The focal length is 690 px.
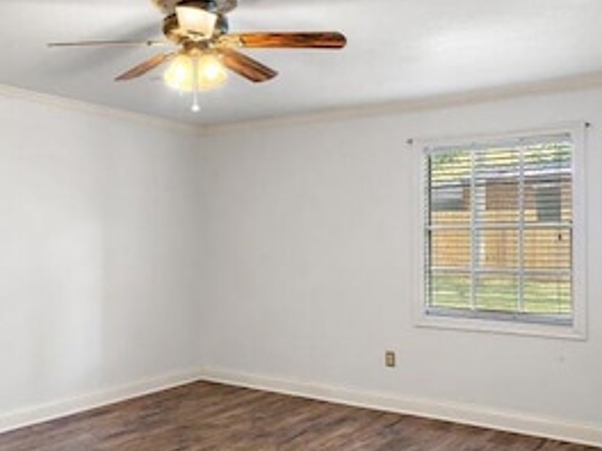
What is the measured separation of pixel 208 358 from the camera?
21.6ft

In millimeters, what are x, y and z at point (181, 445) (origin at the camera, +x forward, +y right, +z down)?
(4470, -798, 1449)

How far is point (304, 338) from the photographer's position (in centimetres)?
607

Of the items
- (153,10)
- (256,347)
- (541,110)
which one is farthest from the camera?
(256,347)

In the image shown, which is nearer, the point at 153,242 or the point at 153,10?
the point at 153,10

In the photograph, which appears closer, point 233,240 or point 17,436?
point 17,436

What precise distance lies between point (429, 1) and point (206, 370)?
14.0 ft

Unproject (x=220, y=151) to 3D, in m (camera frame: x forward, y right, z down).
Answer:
(6.54, -0.79, -0.70)

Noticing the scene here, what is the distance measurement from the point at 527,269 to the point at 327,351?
1.68 metres

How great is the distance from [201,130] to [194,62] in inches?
136

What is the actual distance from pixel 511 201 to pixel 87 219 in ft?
10.5

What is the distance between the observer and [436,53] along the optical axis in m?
4.28

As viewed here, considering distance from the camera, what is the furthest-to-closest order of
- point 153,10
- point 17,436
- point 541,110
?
point 541,110 → point 17,436 → point 153,10

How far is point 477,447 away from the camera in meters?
4.78

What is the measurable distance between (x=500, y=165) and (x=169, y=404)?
3127mm

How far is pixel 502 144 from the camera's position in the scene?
544 centimetres

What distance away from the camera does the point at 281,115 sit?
19.8 feet

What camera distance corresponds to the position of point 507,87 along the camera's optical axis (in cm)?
528

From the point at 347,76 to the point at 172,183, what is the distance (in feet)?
7.36

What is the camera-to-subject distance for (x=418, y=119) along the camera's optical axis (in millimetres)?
5664

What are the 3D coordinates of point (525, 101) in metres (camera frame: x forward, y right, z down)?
(5.31, 1.51, -0.87)

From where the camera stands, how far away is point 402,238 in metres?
5.69

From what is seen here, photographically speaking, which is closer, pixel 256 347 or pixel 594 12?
pixel 594 12
